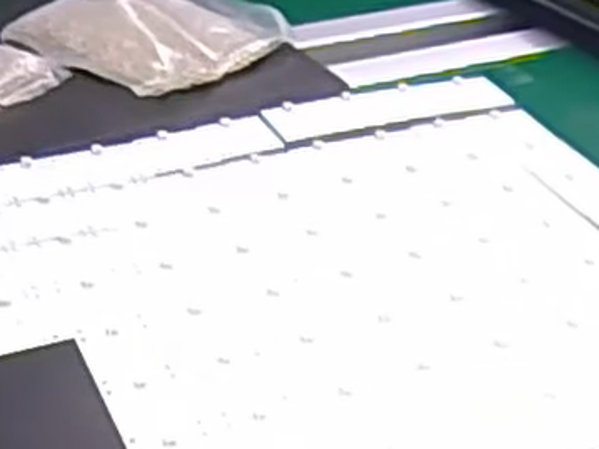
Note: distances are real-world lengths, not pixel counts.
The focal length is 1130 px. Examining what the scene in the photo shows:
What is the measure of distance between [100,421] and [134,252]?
136 millimetres

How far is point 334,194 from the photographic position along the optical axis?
0.714m

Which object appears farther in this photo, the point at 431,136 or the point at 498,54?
the point at 498,54

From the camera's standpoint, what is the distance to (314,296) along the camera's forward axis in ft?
2.055

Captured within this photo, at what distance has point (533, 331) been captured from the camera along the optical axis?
607 mm

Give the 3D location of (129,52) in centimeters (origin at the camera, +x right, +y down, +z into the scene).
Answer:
(-12.6, -12.6, 83.3)

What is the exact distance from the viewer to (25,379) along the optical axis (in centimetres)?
55.6

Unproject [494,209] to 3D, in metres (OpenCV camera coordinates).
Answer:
(0.121, -0.009, 0.708)

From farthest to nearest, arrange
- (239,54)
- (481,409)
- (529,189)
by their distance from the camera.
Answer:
(239,54) → (529,189) → (481,409)

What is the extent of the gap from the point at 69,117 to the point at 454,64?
1.038 feet

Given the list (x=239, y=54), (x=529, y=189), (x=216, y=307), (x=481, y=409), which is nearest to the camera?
(x=481, y=409)

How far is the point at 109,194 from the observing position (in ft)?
2.274

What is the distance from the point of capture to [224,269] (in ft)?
2.090

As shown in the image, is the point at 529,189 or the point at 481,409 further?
the point at 529,189

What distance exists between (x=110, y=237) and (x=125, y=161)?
0.083m

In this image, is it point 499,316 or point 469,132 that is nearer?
point 499,316

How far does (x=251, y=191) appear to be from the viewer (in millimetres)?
706

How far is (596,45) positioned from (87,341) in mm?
520

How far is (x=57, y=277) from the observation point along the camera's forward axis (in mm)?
622

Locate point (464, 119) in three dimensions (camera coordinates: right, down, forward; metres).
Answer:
(0.116, -0.074, 0.807)

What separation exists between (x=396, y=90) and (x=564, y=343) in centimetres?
28.7

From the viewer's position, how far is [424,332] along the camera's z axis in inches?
23.81

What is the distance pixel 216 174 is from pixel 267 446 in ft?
0.788
